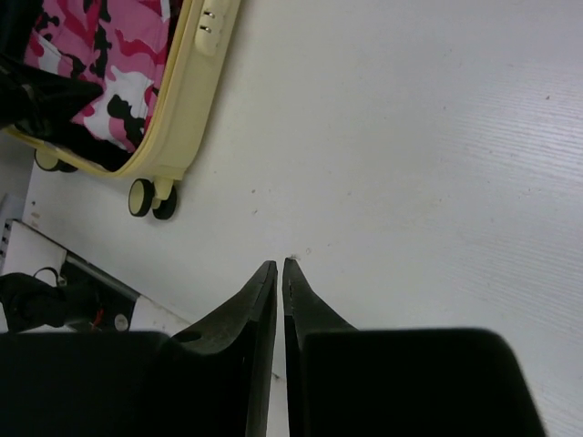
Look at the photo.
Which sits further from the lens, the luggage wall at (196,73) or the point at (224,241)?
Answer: Looks like the point at (224,241).
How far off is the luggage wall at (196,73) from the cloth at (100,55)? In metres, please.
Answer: About 0.16 m apart.
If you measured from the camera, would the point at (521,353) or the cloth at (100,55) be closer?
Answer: The point at (521,353) is nearer the lens.
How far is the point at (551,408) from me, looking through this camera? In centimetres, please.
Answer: About 32 cm.
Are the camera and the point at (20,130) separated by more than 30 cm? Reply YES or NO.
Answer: YES
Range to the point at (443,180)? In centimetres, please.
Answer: 36 cm from the camera.
